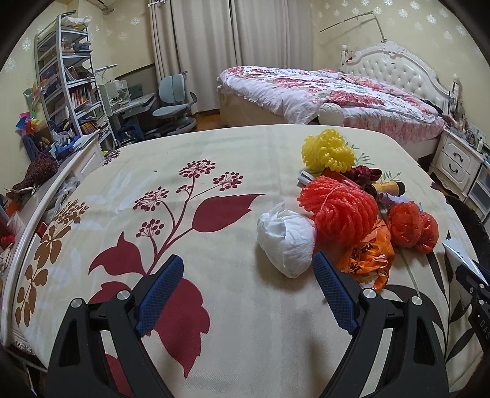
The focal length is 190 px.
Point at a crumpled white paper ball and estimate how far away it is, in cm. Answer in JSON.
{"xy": [286, 242], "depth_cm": 13.3}
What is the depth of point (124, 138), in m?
1.575
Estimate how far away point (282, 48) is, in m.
2.172
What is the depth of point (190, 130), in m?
2.183
